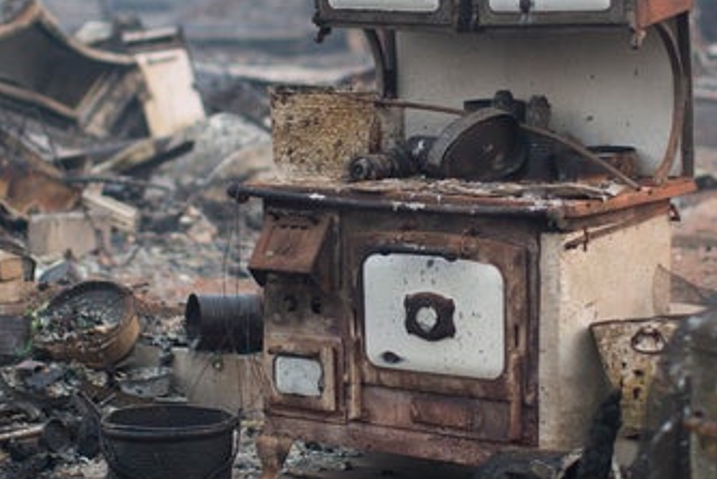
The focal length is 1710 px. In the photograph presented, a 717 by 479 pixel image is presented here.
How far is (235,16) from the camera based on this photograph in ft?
99.9

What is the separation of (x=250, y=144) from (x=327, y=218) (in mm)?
7462

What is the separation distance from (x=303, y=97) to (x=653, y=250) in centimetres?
157

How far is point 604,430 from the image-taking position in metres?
5.85

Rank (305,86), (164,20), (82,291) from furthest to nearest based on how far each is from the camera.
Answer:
(164,20) → (82,291) → (305,86)

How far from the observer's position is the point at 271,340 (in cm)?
676

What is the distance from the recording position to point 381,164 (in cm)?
685

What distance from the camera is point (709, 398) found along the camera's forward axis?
4.49 m

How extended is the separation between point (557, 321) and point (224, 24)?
2430 cm

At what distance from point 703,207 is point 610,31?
6.36m

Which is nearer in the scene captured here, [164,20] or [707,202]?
[707,202]

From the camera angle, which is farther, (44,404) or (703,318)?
(44,404)

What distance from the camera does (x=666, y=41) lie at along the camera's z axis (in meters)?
6.96

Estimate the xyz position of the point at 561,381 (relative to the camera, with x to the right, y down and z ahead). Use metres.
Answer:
(0.74, 0.51, 6.22)

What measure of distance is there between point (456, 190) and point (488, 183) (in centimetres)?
25

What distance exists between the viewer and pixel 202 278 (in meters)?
11.2

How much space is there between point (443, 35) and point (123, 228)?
198 inches

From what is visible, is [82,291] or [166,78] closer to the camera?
[82,291]

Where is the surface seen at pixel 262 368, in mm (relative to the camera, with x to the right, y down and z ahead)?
(-385, 519, 6954)

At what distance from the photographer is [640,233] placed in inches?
271

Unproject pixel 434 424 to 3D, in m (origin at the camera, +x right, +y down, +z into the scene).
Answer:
(0.28, 0.69, 6.42)

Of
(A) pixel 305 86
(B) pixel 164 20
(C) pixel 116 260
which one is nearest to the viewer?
(A) pixel 305 86

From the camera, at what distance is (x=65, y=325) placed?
326 inches
